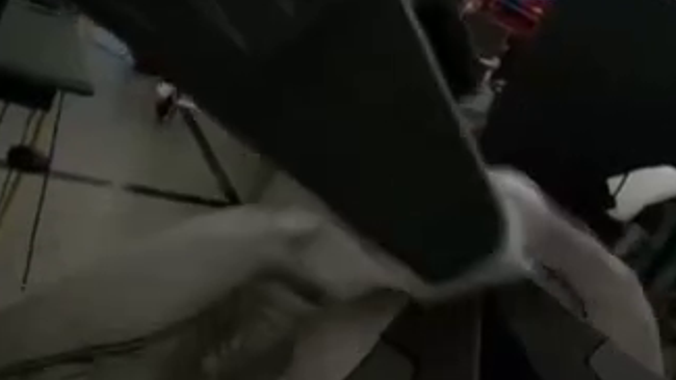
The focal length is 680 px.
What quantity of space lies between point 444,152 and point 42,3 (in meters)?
1.12

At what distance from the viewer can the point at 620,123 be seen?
3044 millimetres

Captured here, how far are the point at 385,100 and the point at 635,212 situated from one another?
8.223 ft

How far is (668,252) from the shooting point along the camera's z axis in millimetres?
2818

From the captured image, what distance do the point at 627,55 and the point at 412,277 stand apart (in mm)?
3252

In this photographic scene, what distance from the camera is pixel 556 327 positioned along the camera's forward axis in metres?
0.07

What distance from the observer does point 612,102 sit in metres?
3.04

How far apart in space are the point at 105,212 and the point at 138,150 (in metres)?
0.56

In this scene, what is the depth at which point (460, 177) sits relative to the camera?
0.08m

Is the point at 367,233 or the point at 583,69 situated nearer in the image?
the point at 367,233

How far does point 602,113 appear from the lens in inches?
120.77

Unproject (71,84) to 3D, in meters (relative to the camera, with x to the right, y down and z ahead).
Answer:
(-0.333, -0.134, 0.875)

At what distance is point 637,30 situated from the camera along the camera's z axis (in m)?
2.96

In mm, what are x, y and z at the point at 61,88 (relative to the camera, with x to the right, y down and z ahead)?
(-344, -128, 871)

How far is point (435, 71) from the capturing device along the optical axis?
0.09 meters

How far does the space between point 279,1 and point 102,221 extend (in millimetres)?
2550

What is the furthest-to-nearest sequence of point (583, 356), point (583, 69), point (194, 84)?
point (583, 69), point (194, 84), point (583, 356)

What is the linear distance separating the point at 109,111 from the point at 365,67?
3.38 metres

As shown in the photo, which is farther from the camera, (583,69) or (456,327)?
(583,69)

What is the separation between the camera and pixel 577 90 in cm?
308.2

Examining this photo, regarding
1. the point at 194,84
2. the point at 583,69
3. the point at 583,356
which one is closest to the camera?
the point at 583,356

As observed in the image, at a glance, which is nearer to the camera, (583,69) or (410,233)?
(410,233)

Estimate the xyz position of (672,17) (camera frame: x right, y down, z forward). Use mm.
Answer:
(1525, -785, 2910)
